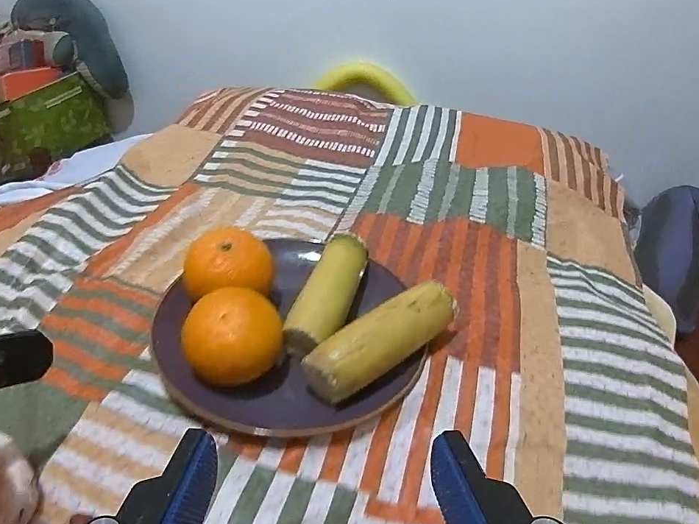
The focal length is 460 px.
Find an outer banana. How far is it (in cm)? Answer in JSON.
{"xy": [356, 355], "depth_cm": 26.8}
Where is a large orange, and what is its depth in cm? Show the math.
Pixel: (229, 335)
Edges: (184, 357), (278, 315)
Apparent size = sqrt((278 - 184)^2 + (357 - 315)^2) = 103 px
Real size ≈ 6.4 cm
Distance = focal length * real size / apparent size = 460 * 6.4 / 103 = 28.6 cm
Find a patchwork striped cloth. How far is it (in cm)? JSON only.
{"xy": [556, 372], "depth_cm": 29.8}
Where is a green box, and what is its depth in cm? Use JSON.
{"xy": [62, 116], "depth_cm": 129.8}
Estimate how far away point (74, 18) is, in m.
1.14
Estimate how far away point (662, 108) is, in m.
0.96
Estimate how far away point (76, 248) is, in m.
0.41
